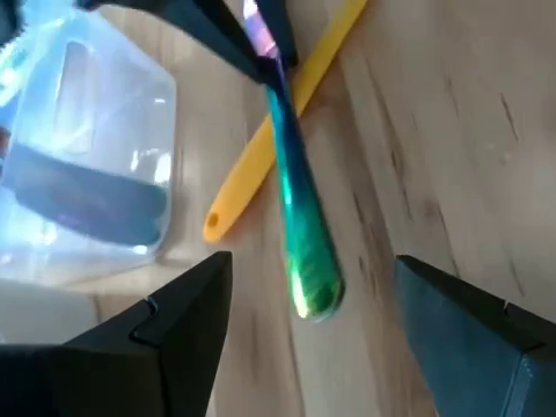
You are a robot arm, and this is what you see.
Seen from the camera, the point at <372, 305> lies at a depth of 11.7 centimeters.
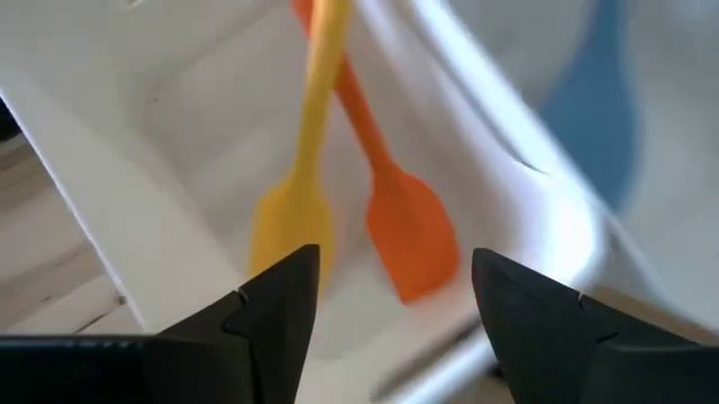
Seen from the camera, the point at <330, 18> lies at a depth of 13.4 centimeters.
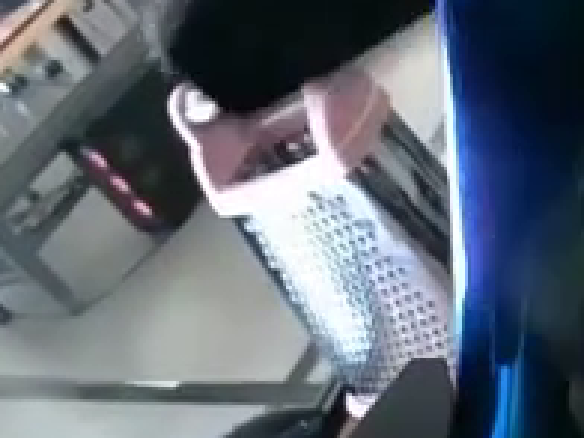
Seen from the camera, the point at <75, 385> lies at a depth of 324.8 centimeters.
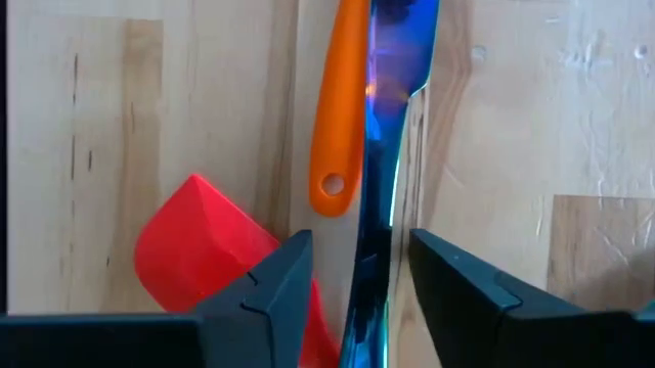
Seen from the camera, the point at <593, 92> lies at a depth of 9.3 centimeters.
